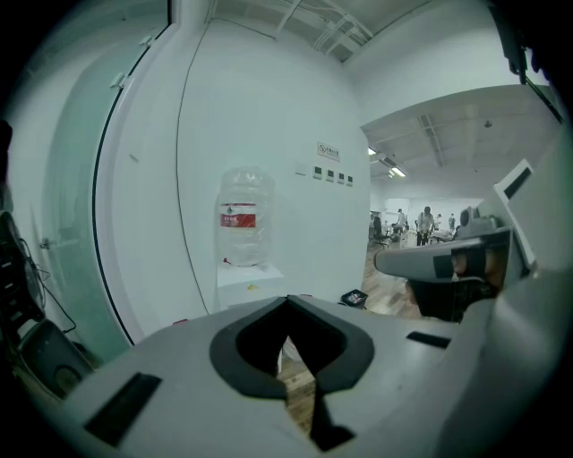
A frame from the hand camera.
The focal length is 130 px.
Question: How far from the camera would you say the sign at 328,152 is, in inches? Roughly is fine. Tell me briefly.
Answer: Approximately 40 in.

Question: How distant is the sign at 328,152 from the point at 259,275, in inches? Roughly is fine. Tell me briefly.
Answer: Around 42 in.

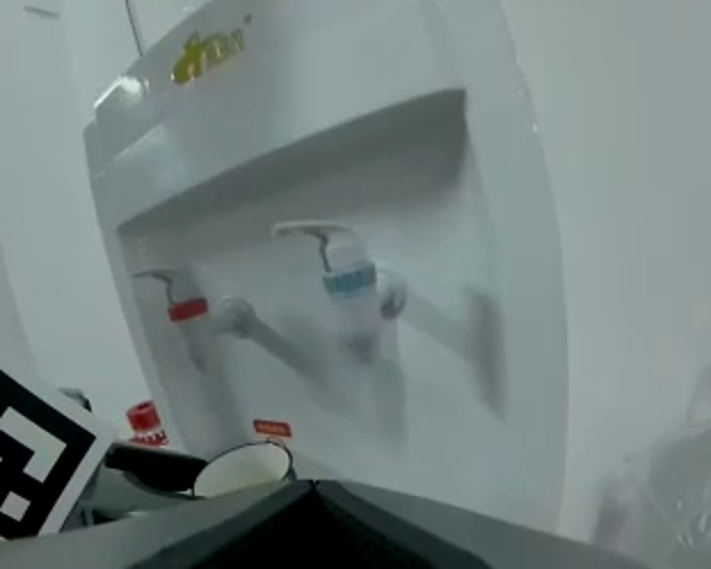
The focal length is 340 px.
Question: How far from the camera would you say the point at 353,327 is, in inches? Roughly is fine. Tell me briefly.
Answer: Approximately 6 in.

Question: How distant is the point at 40,76 from the point at 60,263, in inches? Roughly is fine. Tell me briefly.
Answer: Around 17 in.

